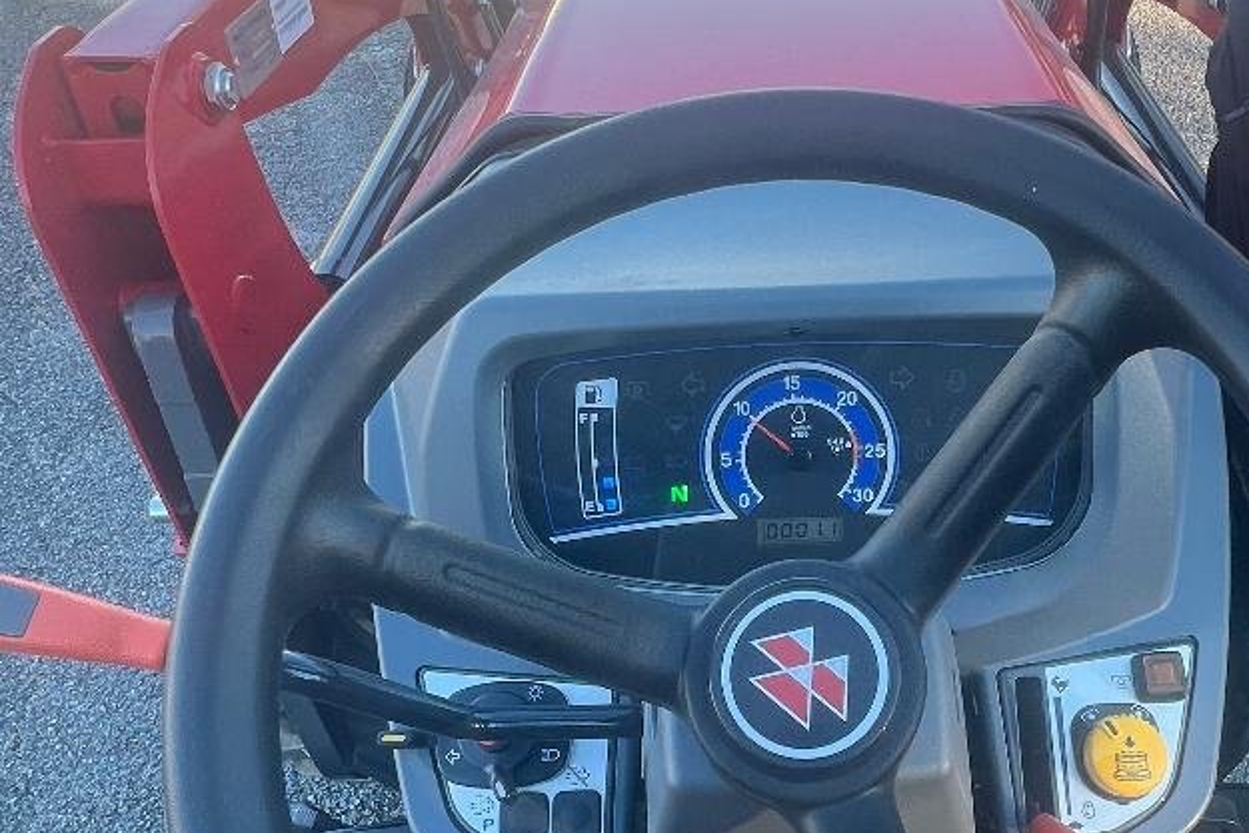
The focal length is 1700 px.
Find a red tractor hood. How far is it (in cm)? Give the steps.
Position in the image: (778, 4)
Edge pixels: (512, 24), (1024, 4)
Span in pixels = sqrt((1024 - 512)^2 + (24 - 4)^2) = 512 px
Real span: about 44.4 cm
Depth = focal length * real span / span in pixels = 1700 * 44.4 / 512 = 147.4 cm
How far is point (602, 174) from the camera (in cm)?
93.6
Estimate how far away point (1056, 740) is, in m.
1.165
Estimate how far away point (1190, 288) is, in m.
0.926
